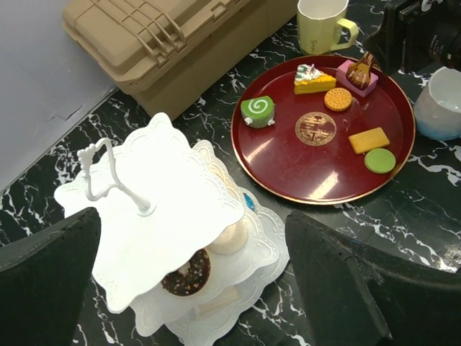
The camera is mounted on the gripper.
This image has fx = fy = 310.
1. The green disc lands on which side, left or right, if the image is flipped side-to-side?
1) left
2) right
1
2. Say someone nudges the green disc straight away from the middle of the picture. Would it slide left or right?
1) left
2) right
2
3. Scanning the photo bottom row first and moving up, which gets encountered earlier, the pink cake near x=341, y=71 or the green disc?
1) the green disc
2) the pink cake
1
